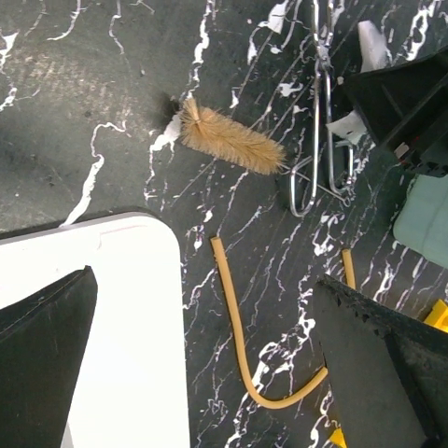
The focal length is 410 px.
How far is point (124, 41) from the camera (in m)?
0.227
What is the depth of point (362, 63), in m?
0.318
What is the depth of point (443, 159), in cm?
25.5
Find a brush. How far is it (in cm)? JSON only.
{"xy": [216, 135], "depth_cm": 24.7}
